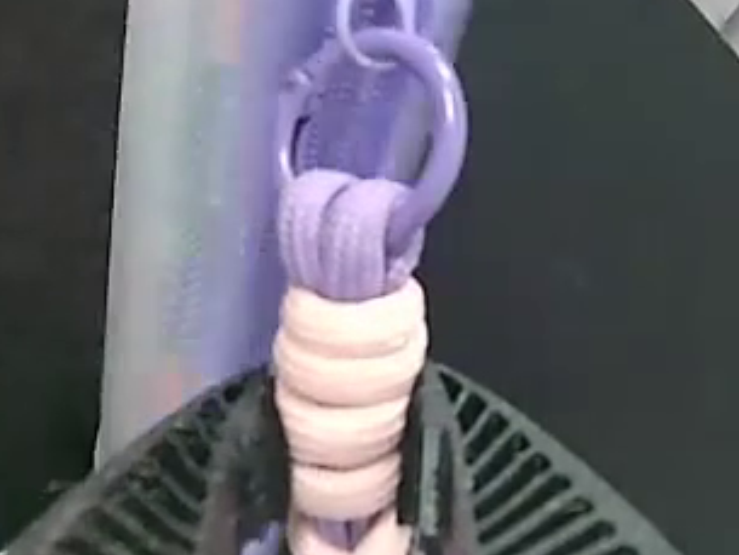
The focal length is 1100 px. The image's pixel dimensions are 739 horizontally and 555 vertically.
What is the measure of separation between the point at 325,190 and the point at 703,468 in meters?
0.308

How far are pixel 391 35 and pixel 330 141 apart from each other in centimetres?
1.4

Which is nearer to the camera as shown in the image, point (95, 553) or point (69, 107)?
point (95, 553)

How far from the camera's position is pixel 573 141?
426 millimetres

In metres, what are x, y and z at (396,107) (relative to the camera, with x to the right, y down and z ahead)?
(0.003, -0.020, 0.126)

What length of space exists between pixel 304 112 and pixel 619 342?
0.293 metres

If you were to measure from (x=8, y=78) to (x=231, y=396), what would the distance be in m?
0.230

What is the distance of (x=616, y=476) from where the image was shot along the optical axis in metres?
0.375

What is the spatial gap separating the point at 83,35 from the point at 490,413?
0.264 m

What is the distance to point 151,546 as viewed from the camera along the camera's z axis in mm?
104

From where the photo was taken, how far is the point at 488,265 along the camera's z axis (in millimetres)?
384

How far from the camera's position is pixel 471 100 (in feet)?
1.346

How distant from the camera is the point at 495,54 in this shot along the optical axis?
1.394ft

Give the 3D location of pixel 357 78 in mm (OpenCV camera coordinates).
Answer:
(-1, -23, 124)

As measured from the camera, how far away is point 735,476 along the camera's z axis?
1.309ft

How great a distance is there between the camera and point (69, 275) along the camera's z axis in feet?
1.040

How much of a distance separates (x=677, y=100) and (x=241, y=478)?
385mm

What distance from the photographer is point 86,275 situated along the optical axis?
31.9 centimetres

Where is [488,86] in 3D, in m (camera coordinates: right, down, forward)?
(0.046, -0.074, 0.417)

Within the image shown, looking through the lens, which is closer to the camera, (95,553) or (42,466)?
(95,553)
